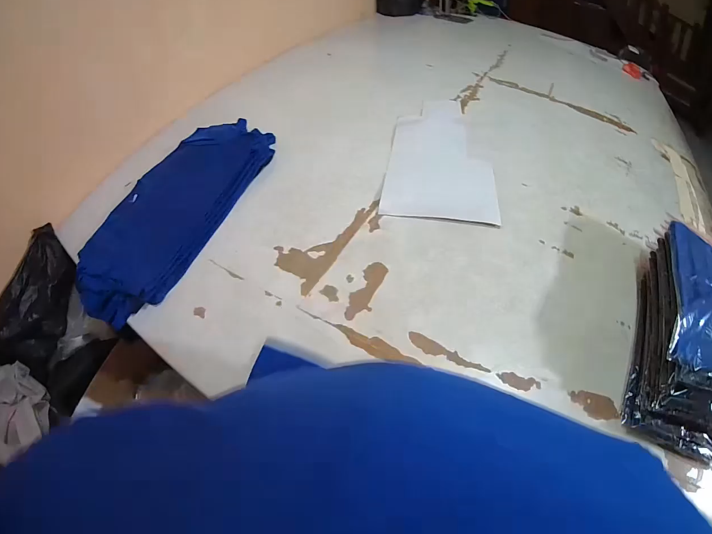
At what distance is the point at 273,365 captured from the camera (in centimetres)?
53.2

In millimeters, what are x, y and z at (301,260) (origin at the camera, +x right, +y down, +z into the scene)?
(-108, -12, 680)

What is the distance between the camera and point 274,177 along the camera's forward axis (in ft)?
2.806

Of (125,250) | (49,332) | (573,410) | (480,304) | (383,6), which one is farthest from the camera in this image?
(383,6)

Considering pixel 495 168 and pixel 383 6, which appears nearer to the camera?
pixel 495 168

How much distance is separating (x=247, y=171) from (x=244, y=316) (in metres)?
0.397

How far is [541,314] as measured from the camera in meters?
0.567

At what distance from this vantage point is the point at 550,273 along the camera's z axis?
615 mm

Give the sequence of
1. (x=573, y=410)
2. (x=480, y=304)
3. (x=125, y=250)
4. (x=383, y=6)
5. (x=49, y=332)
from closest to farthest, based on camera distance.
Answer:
(x=573, y=410) → (x=480, y=304) → (x=125, y=250) → (x=49, y=332) → (x=383, y=6)

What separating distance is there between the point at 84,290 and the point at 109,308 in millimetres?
90

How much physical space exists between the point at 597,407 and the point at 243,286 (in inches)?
26.77

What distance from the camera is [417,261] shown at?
0.658 m

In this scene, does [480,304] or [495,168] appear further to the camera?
[495,168]

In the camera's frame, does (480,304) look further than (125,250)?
No

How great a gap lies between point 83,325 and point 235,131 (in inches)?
30.65

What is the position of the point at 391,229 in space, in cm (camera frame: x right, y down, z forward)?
(7.2, -7.7, 71.0)

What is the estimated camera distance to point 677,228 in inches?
19.23

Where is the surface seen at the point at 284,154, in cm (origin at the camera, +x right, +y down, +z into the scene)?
(-19.7, -31.3, 91.7)

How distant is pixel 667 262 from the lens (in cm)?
47.3

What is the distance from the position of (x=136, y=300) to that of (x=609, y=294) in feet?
3.221

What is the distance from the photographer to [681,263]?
1.427 ft

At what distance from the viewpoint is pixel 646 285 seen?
535 mm

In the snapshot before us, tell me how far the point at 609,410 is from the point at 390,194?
627 mm
